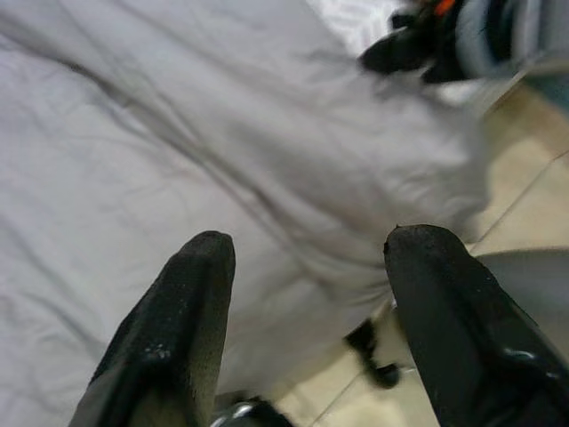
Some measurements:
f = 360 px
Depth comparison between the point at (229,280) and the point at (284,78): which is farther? the point at (284,78)
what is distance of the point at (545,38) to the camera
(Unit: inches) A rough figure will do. around 8 inches
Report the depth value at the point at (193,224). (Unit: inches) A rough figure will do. around 10 inches
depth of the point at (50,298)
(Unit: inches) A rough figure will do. around 9 inches
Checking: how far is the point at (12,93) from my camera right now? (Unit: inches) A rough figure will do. around 10 inches
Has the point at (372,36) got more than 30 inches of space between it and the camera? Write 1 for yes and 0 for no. 0
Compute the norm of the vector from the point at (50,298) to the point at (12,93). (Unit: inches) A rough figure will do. around 6 inches
